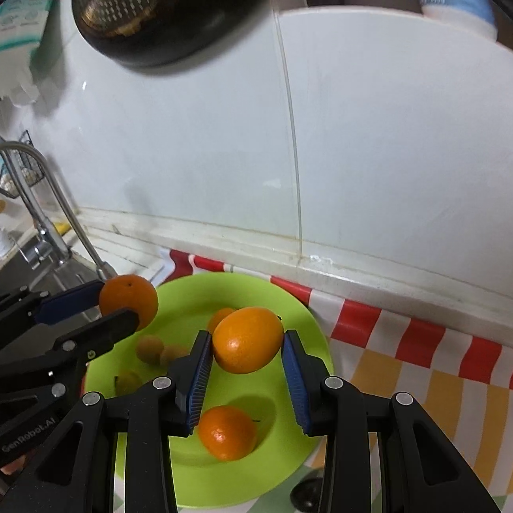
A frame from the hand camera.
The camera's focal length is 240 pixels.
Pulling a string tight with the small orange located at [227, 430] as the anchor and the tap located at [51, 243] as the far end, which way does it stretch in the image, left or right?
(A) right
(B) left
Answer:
(B)
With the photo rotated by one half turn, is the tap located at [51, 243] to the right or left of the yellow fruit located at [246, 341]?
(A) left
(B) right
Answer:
(B)
